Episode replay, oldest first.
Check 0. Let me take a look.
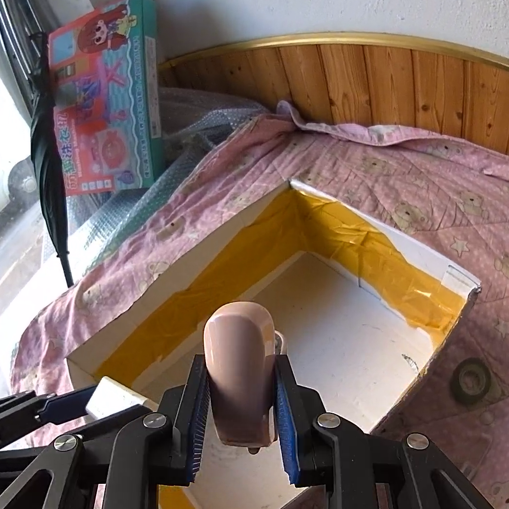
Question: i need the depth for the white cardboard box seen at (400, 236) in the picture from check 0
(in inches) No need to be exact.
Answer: Around 9 in

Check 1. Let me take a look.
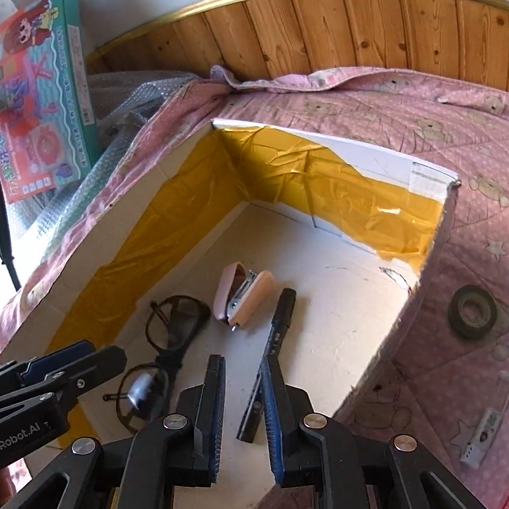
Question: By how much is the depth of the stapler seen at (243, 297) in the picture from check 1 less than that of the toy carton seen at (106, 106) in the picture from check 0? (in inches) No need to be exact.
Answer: 11 in

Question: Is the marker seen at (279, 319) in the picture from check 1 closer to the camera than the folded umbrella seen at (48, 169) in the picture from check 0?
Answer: Yep

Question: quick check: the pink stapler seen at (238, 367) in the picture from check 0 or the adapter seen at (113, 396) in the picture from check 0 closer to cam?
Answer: The pink stapler

